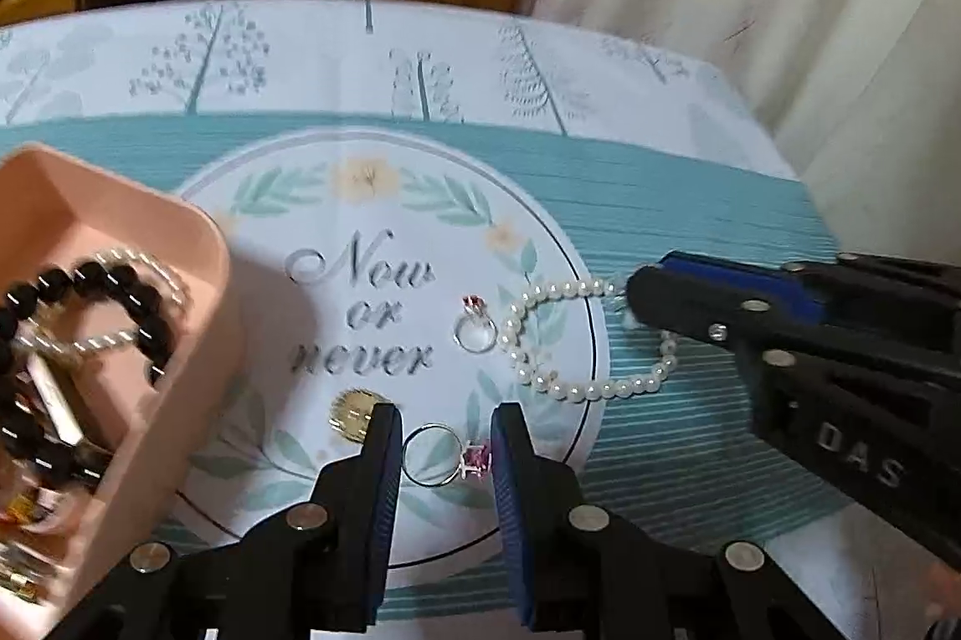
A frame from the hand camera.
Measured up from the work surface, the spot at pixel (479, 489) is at zero millimetres.
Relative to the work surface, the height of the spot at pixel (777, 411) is ninety-nine millimetres.
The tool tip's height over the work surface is forty-five millimetres.
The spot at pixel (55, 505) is sixteen millimetres above the work surface.
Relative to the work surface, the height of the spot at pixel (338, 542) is eighty-five millimetres.
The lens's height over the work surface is one hundred seventy-one millimetres.
